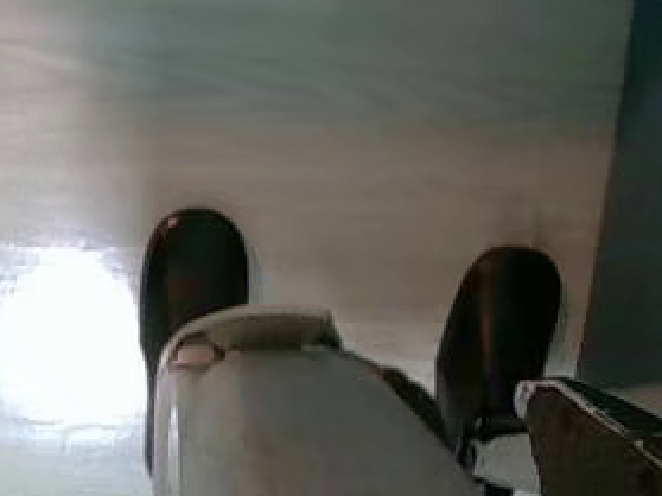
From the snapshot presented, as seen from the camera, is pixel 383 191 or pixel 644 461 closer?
pixel 644 461

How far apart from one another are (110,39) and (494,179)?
0.26m

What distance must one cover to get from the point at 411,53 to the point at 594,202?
0.16 meters

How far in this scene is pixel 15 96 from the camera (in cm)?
58.7

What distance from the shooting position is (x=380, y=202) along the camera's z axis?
2.102ft

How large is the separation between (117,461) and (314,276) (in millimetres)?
183

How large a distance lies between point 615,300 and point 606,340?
0.03 metres

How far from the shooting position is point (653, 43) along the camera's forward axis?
25.26 inches

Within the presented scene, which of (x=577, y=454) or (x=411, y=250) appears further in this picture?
(x=411, y=250)

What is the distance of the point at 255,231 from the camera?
0.63 meters

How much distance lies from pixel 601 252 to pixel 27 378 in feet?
1.27

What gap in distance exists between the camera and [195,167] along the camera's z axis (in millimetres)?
616

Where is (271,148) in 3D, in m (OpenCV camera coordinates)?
(-0.039, -0.063, 0.622)

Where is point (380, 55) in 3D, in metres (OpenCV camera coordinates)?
(0.029, -0.119, 0.626)

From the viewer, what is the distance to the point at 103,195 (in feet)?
1.99

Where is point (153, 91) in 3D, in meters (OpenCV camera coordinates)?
(-0.111, -0.098, 0.602)

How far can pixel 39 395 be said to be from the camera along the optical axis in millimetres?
621

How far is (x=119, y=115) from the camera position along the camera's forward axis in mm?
601

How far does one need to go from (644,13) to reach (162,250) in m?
0.34

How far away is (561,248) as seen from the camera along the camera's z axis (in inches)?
26.45

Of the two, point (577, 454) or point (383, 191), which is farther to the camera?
point (383, 191)
